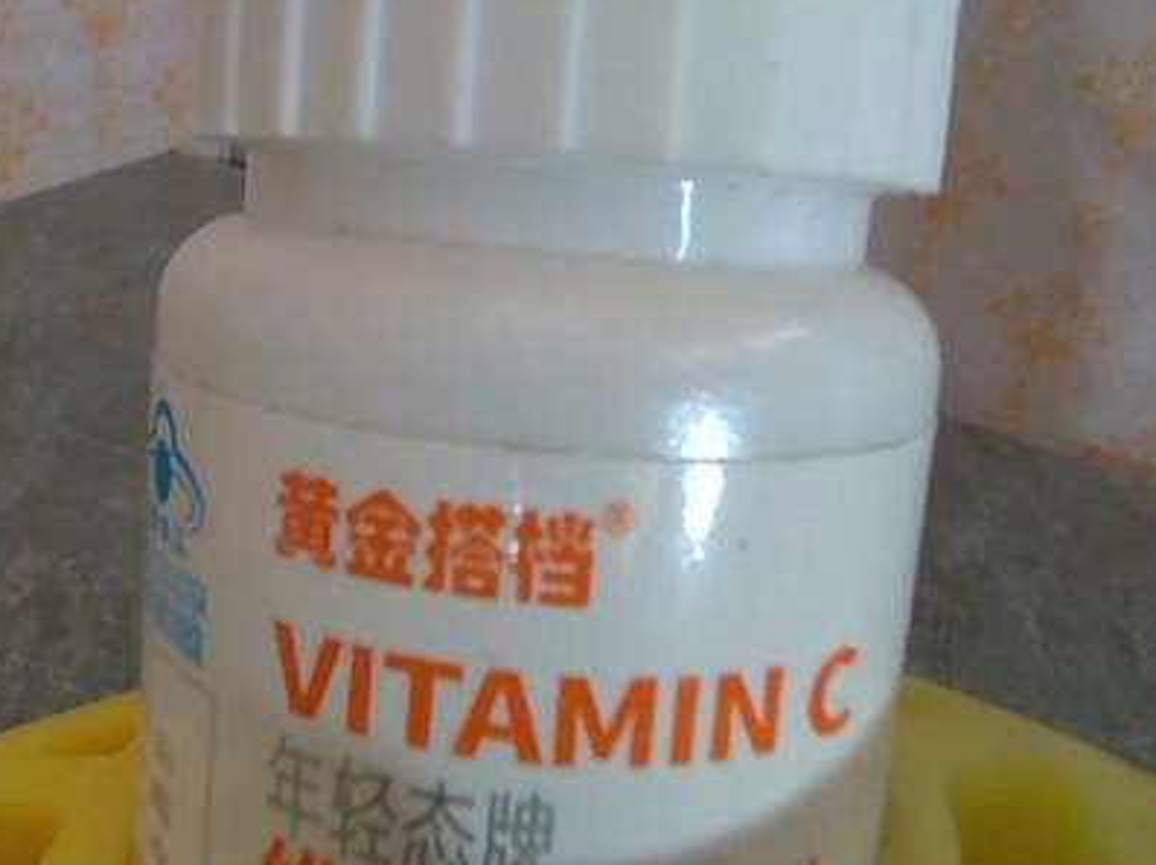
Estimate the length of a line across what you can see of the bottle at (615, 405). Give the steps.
Actual size ≈ 3.8 cm
Edges: (155, 375), (933, 426)
Size in pixels = sqrt((933 - 155)^2 + (426 - 375)^2) = 780 px
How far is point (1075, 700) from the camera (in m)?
0.374
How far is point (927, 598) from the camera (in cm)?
41.4
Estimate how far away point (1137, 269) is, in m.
0.568
